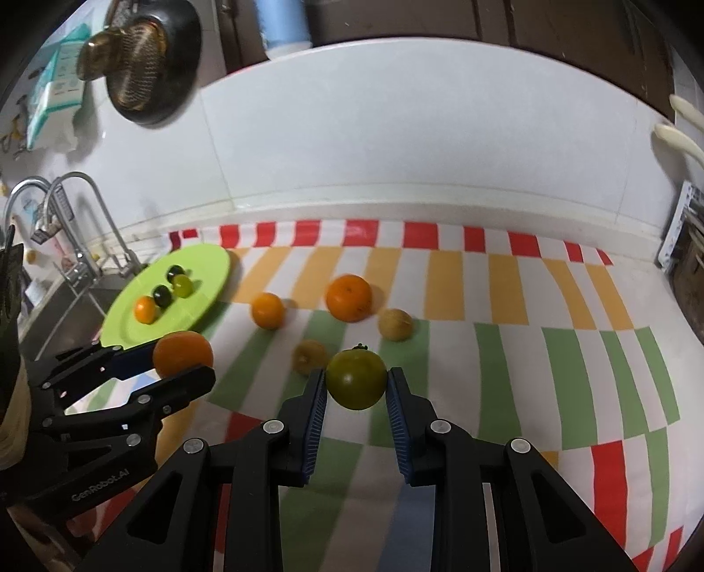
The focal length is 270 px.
**Question:** Let me check the distance from the orange at x=183, y=353 to the green tomato at x=355, y=379. Use cm. Digits only.
**Answer:** 10.3

**Question:** Jaw opening for the green tomato, in cm? Digits only.
**Answer:** 2.8

**Question:** Can you tell me whether the green tomato or the orange is closer to the camera?
**Answer:** green tomato

